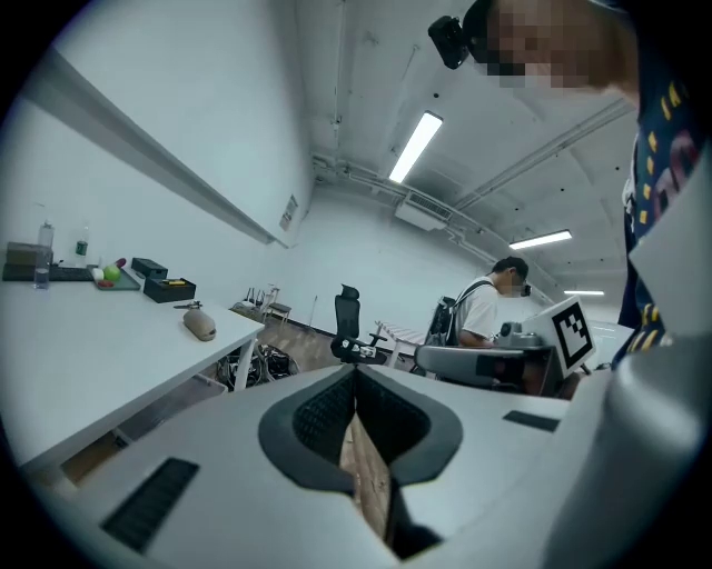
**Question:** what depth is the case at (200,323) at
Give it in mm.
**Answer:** 460 mm.

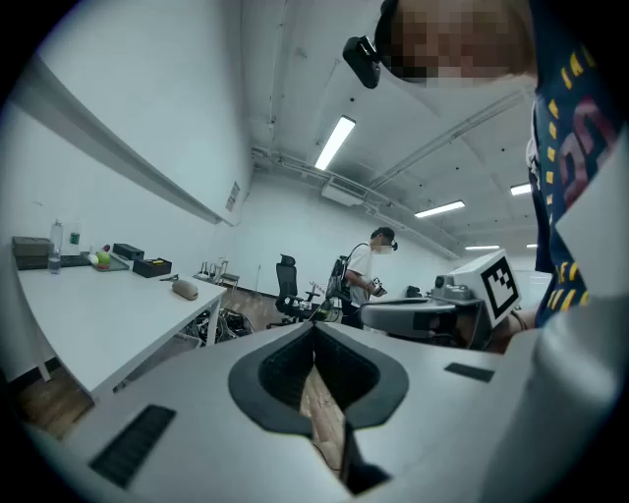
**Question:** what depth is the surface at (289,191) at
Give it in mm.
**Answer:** 3498 mm.

